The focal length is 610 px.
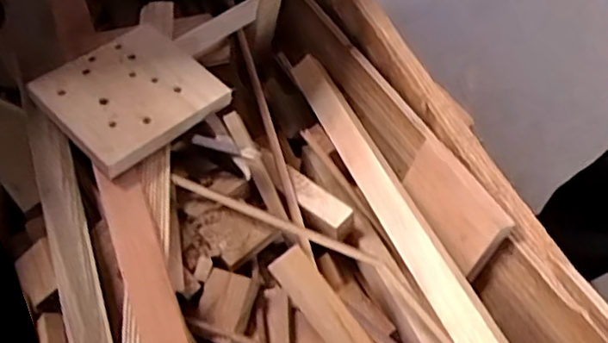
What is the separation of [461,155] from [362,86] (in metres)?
0.145

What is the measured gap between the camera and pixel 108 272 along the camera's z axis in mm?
513

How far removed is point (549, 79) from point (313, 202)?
84.3 centimetres

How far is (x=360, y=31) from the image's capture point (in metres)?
0.646

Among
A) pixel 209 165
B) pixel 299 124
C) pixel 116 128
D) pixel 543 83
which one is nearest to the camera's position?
pixel 116 128

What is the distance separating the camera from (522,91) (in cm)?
121.9

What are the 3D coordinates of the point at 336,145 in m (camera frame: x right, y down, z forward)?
(0.032, -0.026, 0.615)

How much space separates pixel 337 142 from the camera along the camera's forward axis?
61.4 centimetres

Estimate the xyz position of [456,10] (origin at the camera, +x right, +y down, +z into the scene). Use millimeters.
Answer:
(320, -339, 1295)

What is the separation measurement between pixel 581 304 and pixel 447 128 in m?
0.189

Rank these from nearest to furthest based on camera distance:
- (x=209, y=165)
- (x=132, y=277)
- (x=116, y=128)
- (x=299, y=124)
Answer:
(x=132, y=277) < (x=116, y=128) < (x=209, y=165) < (x=299, y=124)

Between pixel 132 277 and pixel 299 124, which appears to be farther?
pixel 299 124

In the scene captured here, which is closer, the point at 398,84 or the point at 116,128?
the point at 116,128

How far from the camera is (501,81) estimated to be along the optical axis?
48.54 inches

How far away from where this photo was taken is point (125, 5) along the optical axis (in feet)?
2.767

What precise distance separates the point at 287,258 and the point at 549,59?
958 millimetres

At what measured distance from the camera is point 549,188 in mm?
1123

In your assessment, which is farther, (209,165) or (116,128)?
(209,165)

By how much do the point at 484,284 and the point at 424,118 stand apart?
0.163 meters

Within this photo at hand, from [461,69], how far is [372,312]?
2.730ft

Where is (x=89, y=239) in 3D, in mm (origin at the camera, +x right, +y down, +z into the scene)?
(-175, 55, 499)

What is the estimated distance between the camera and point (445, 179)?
53.7 cm

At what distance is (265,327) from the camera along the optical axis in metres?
0.504
